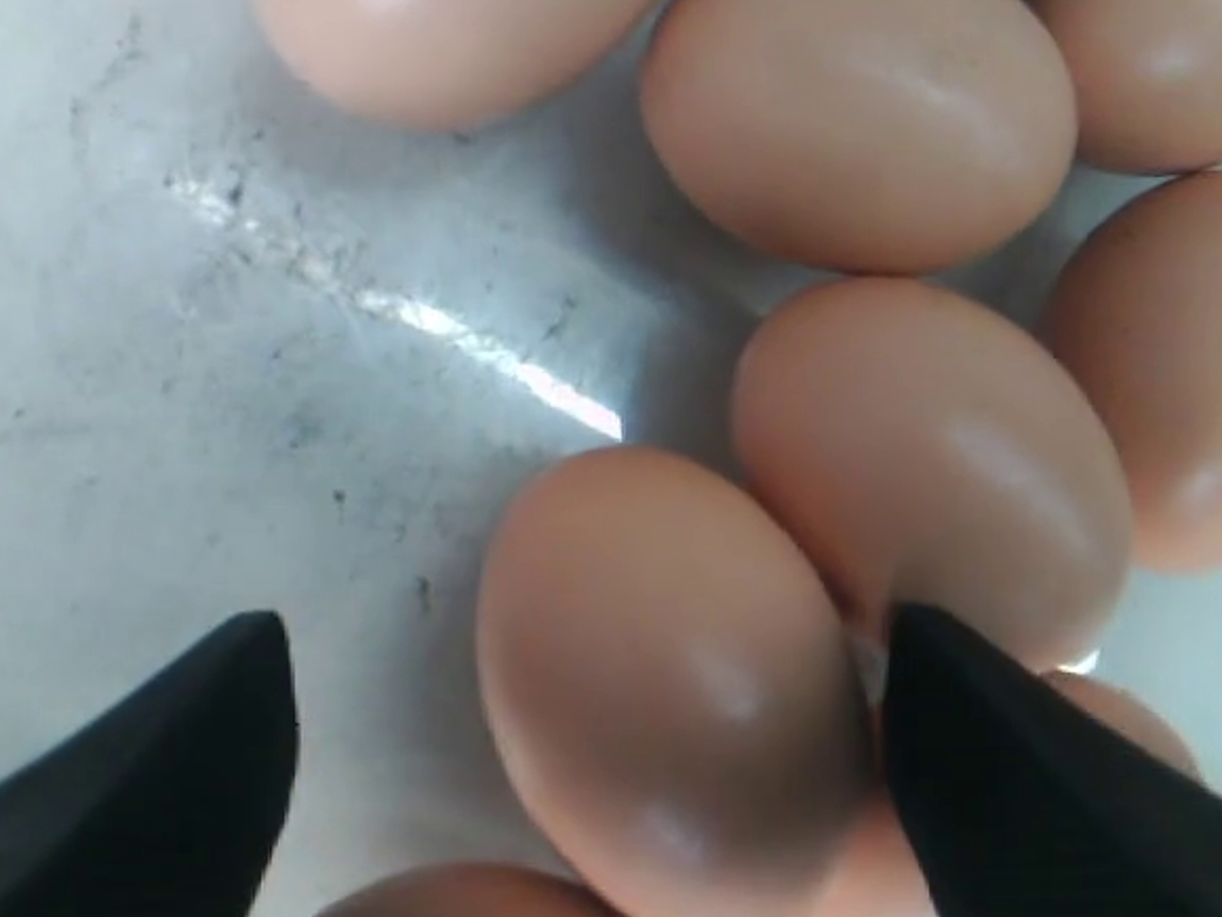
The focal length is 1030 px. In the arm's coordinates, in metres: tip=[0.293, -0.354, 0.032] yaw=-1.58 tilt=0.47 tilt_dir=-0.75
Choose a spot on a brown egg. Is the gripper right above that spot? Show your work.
Brown egg: pixel (673, 692)
Going straight down, the gripper lands at: (592, 689)
Error right in the picture ≈ 0.003 m
Error up in the picture ≈ 0.004 m
Picture right, in the arm's axes = (cos(yaw), sin(yaw)) = (cos(-1.58), sin(-1.58)) = (-0.009, -1.000)
Picture up, in the arm's axes = (-sin(yaw), cos(yaw)) = (1.000, -0.009)
Move = error right * picture right + error up * picture up = 0.003 * (-0.009, -1.000) + 0.004 * (1.000, -0.009) = (0.004, -0.003) m
New position = tip + move = (0.293, -0.354) + (0.004, -0.003) = (0.297, -0.357) m
Distance to move = sqrt(0.004^2 + (-0.003)^2) = 0.005 m
Lined up (within 0.02 m)? 0.005 < 0.02, so yes
